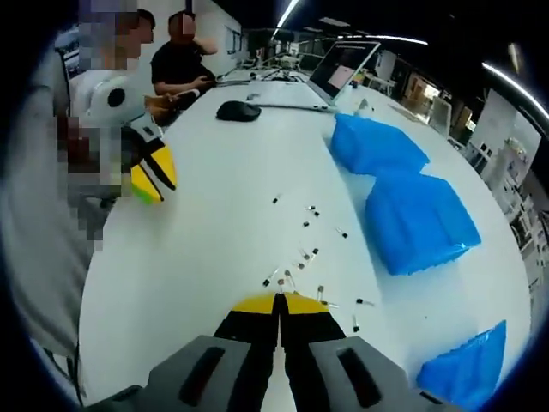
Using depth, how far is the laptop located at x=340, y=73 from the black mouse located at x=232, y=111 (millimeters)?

346 mm

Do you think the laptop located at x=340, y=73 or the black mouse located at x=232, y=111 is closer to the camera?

the black mouse

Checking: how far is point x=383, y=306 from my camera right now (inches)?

5.3 in

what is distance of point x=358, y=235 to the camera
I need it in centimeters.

18.8 cm

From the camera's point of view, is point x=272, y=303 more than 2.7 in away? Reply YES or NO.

YES

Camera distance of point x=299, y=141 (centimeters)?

30.9 cm

